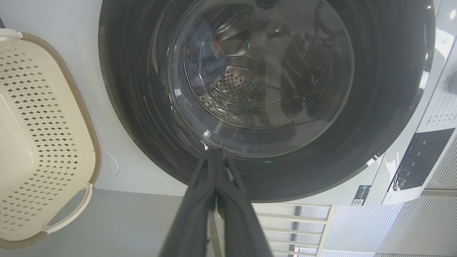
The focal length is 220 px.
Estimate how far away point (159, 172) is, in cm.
48.8
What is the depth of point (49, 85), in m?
0.374
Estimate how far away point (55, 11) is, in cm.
33.4
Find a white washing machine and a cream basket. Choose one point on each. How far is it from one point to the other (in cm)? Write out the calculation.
White washing machine: pixel (342, 143), depth: about 33.9 cm
Cream basket: pixel (20, 150), depth: about 40.9 cm
Difference in the image plane: about 58.5 cm
Depth difference = 40.9 - 33.9 = 7.0 cm
Distance = sqrt(difference in the image plane^2 + depth difference^2) = sqrt(58.5^2 + 7.0^2) = 58.9 cm
